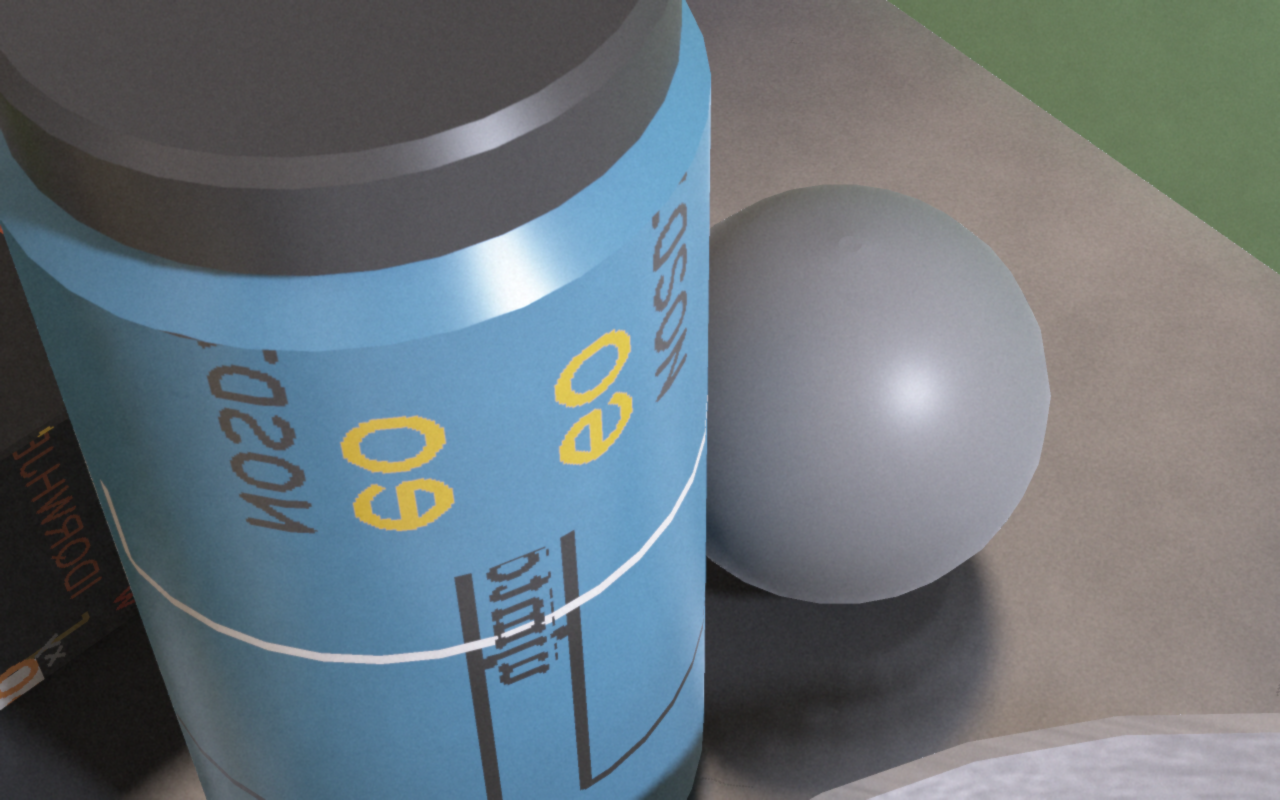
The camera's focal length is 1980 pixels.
pixel (907, 343) depth ... 28.6 cm.
measured depth of the ball at (863, 394) ... 28.4 cm.
deeper object, pixel (709, 648) vs pixel (664, 634) ... Pixel (709, 648).
front-most of pixel (640, 277), pixel (589, 665) ... Pixel (640, 277).
